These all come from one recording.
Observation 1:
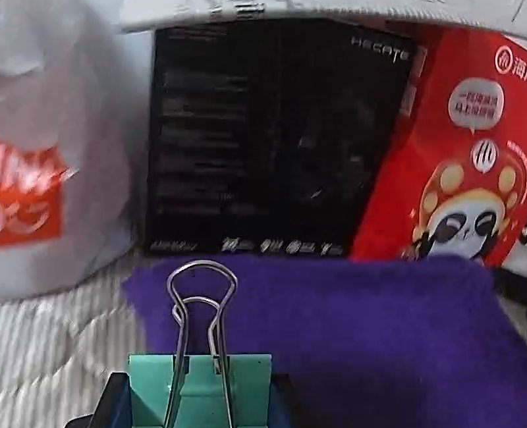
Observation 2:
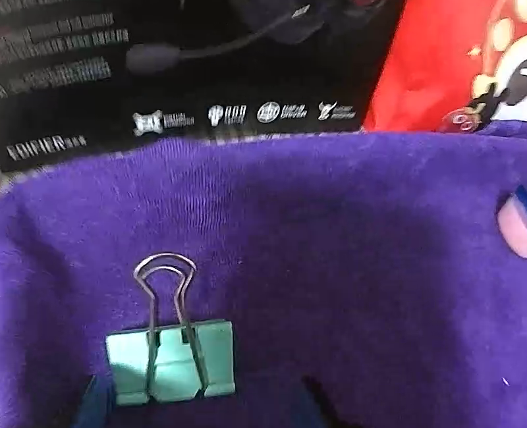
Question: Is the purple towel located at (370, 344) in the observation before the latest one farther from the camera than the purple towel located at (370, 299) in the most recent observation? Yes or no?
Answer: yes

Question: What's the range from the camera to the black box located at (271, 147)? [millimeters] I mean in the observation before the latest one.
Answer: 327

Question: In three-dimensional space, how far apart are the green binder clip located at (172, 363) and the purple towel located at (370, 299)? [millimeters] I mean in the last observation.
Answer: 88

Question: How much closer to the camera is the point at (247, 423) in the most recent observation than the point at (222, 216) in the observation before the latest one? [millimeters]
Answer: 228

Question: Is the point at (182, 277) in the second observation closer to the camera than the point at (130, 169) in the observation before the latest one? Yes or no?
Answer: yes

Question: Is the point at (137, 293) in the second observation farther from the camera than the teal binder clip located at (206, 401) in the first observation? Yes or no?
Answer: yes

